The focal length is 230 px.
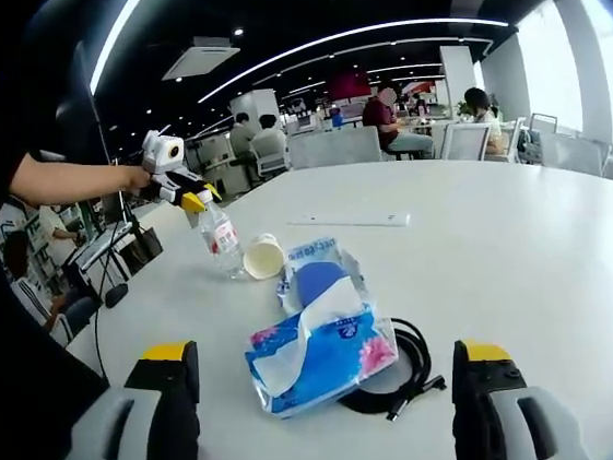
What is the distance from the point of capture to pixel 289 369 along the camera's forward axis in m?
0.169

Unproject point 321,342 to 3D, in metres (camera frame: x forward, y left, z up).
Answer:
(0.205, -0.014, -0.109)

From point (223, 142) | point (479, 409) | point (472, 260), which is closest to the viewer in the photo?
point (479, 409)

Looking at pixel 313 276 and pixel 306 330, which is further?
pixel 313 276

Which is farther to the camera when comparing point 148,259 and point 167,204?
point 167,204

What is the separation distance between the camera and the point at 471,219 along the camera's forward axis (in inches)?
16.24

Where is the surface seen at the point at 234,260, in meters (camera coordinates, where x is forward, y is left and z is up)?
(0.430, 0.140, -0.058)

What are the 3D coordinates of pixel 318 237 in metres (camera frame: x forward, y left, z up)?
(0.507, -0.027, -0.017)

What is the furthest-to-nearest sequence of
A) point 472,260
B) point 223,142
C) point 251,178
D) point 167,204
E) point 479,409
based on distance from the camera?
point 223,142 > point 251,178 > point 167,204 > point 472,260 > point 479,409

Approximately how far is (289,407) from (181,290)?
0.396m

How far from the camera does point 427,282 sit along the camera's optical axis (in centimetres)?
30.1

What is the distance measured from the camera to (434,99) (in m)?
4.240

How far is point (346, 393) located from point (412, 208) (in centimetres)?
46.3

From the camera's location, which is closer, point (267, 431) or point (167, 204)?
point (267, 431)

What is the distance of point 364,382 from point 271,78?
6.248 metres

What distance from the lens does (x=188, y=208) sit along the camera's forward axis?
37.4 cm

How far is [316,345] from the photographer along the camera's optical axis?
203mm

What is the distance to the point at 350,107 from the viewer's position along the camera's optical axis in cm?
303.6

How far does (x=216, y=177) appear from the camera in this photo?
460.0 centimetres

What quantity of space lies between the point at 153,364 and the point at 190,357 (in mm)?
20

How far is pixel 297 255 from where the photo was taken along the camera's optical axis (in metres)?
0.427

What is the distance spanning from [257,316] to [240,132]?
11.606 feet

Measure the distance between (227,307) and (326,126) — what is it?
359.3cm
